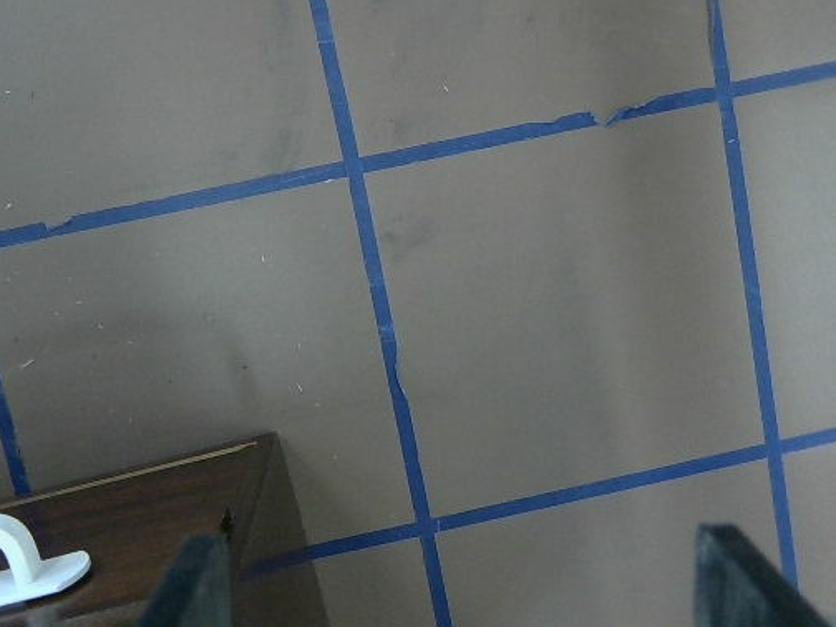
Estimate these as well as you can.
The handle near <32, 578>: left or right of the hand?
Left, judging by the image.
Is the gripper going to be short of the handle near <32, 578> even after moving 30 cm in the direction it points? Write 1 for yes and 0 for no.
0
